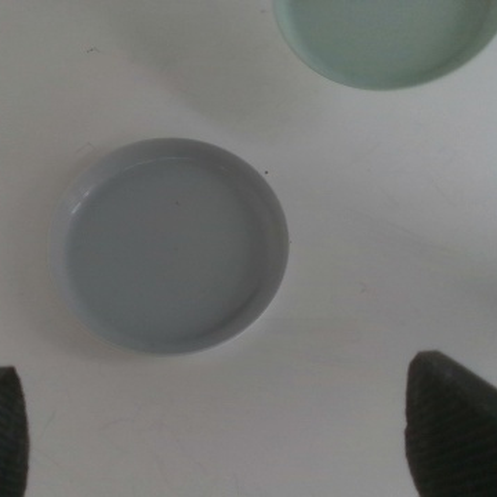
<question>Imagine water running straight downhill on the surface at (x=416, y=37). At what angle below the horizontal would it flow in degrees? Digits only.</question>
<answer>29</answer>
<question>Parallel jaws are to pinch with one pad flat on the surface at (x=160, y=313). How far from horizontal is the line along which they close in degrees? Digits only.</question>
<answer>89</answer>
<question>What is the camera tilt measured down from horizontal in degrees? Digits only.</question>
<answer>60</answer>
